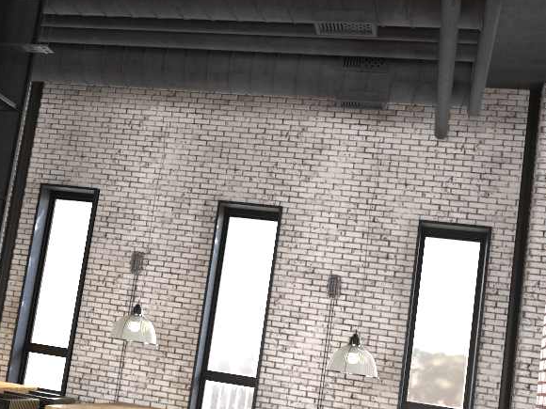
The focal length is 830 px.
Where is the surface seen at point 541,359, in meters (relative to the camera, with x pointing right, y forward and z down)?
(1.82, 5.82, 1.06)

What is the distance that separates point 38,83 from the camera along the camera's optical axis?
11069 millimetres

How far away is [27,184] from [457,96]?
561 cm

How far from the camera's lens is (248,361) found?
1014cm

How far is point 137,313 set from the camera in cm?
865

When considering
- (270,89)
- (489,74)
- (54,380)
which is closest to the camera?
(270,89)

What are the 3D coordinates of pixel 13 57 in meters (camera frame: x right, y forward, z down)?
(-2.22, 7.06, -1.26)

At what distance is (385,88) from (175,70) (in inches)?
87.7

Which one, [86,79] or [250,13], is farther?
[86,79]

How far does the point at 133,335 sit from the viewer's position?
27.6ft

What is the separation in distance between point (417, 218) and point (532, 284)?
146cm

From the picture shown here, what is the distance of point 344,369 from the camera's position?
799cm

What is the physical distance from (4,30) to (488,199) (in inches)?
222

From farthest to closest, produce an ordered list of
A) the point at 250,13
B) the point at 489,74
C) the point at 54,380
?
the point at 54,380
the point at 489,74
the point at 250,13

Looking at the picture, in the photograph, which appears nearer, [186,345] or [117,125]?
[186,345]

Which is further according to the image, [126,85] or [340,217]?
[340,217]

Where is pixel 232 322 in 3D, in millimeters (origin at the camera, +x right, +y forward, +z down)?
(-496, 10275, 1468)

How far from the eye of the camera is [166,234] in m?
10.4

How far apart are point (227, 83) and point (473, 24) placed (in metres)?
3.02

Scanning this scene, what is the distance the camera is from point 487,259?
31.4 ft

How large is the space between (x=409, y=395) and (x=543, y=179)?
2856 mm

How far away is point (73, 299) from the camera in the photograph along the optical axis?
10697 mm

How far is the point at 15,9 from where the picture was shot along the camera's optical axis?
7159 mm
